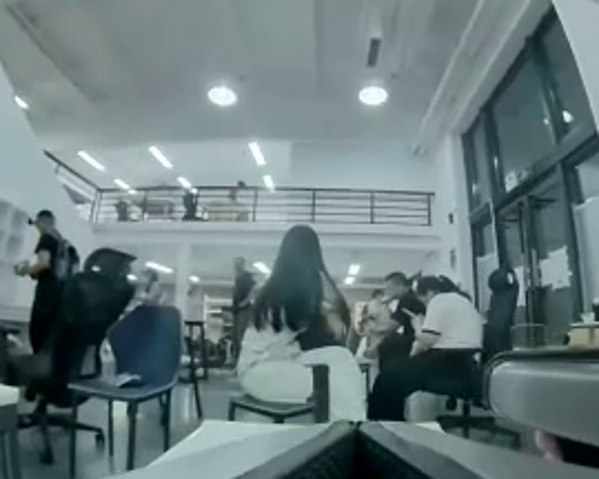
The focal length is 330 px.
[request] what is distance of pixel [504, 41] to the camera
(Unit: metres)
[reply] 3.702 metres from the camera.
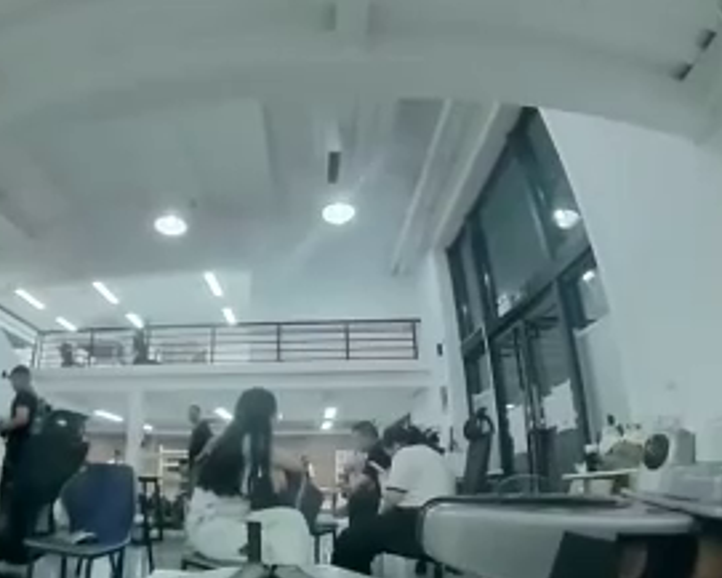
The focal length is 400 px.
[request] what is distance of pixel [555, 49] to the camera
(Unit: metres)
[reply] 1.907 metres from the camera.
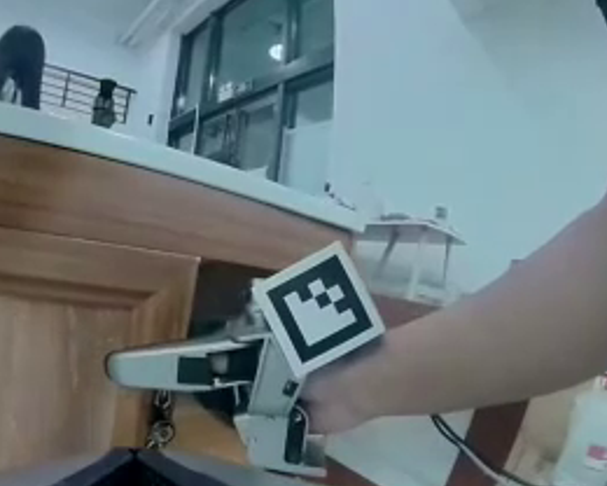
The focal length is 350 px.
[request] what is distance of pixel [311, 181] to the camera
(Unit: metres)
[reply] 3.840 metres from the camera.
